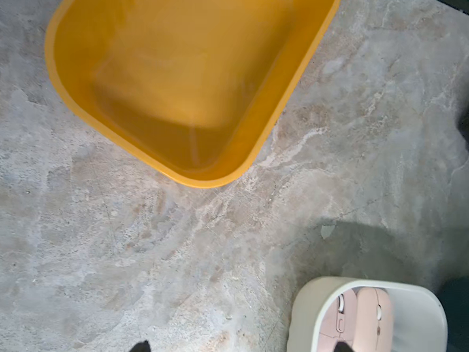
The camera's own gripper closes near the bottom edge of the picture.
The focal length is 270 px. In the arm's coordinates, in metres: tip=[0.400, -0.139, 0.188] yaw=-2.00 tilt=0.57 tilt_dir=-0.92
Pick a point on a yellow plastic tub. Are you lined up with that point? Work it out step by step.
Yellow plastic tub: at (180, 43)
Where the gripper would land: (189, 259)
Offset right in the image ≈ -0.010 m
Offset up in the image ≈ 0.200 m
Image right, in the arm's axes = (cos(yaw), sin(yaw)) = (cos(-2.00), sin(-2.00)) = (-0.416, -0.909)
Image up, in the arm's axes = (-sin(yaw), cos(yaw)) = (0.909, -0.416)
Move = offset right × image right + offset up × image up = -0.010 × (-0.416, -0.909) + 0.200 × (0.909, -0.416) = (0.186, -0.074) m
Goal = tip + move = (0.400, -0.139) + (0.186, -0.074) = (0.586, -0.213) m
Distance to move = √(0.186² + (-0.074)²) = 0.200 m
Lined up (within 0.02 m)? 0.200 ≥ 0.02, so no
